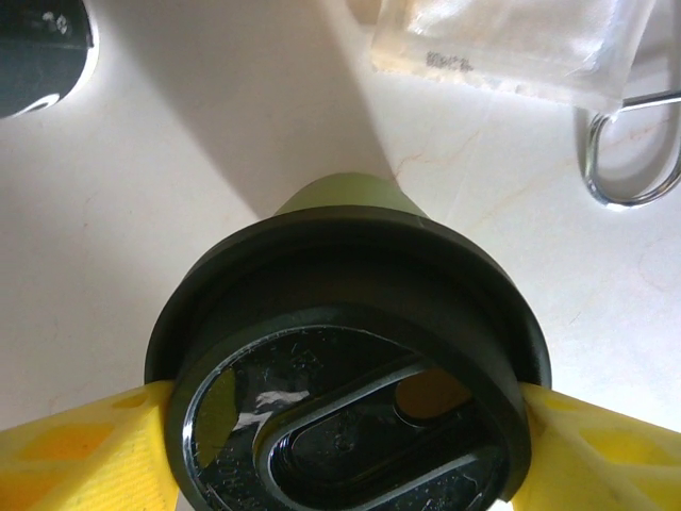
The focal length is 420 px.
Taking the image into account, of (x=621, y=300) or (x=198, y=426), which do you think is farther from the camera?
(x=621, y=300)

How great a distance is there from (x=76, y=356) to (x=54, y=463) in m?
0.197

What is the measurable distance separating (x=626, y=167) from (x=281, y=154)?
146mm

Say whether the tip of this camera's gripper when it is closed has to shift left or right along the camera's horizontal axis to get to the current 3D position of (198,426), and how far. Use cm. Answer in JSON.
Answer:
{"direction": "left", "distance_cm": 2.8}

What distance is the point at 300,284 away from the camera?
7.3 centimetres

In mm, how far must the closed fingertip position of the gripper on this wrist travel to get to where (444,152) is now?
121

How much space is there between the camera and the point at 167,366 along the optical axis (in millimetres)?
91

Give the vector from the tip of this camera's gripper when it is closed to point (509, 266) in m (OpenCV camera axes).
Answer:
(0.079, -0.028, 0.101)

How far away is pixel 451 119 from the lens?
6.74 inches

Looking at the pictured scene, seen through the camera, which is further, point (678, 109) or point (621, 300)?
point (621, 300)

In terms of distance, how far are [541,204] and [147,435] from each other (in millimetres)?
173

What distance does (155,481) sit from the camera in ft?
0.251

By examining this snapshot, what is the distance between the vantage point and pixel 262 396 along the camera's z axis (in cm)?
8.1

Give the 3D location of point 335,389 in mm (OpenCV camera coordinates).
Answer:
(-1, 26, 80)

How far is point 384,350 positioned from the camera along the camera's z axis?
7.6 cm

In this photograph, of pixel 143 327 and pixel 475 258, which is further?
pixel 143 327

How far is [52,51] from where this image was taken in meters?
0.138

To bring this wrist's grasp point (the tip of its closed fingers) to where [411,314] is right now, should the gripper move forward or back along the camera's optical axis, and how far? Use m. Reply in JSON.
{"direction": "back", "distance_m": 0.025}

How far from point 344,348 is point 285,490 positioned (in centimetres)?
3.4

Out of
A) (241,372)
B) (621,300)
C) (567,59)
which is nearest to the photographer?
(241,372)

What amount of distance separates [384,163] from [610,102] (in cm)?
9.1

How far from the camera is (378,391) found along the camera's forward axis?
0.082m

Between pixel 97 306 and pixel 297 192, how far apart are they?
0.122m

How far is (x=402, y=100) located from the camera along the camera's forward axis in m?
0.169

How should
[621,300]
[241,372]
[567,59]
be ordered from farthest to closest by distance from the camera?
[621,300] → [567,59] → [241,372]

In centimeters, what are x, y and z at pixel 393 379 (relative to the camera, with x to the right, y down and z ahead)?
(1.0, 2.3, 7.6)

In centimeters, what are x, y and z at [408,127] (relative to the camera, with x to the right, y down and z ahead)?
(2.9, -5.3, 17.3)
